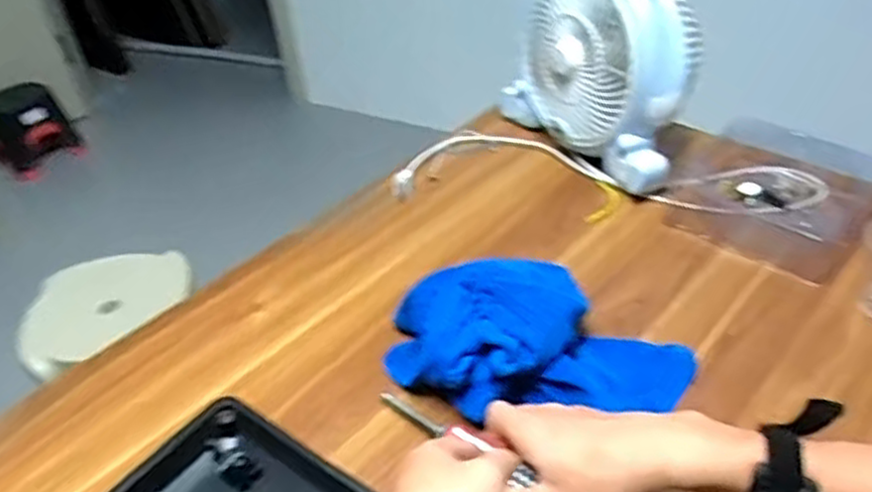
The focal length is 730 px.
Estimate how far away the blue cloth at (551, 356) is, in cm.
60.9
